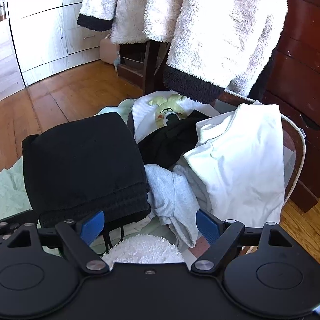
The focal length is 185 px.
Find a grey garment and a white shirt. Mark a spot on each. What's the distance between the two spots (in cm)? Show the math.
Grey garment: pixel (172, 197), depth: about 37.2 cm
White shirt: pixel (238, 162), depth: about 35.0 cm
Offset across the image: about 15.5 cm
Depth offset = 37.2 - 35.0 = 2.2 cm
Total distance = sqrt(offset across the image^2 + depth offset^2) = sqrt(15.5^2 + 2.2^2) = 15.7 cm
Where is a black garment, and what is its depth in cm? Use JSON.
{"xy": [164, 142], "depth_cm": 43.2}
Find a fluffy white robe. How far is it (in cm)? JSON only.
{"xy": [214, 44], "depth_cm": 27.0}
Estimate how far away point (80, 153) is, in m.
0.376
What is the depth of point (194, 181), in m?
0.409
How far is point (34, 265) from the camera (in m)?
0.049
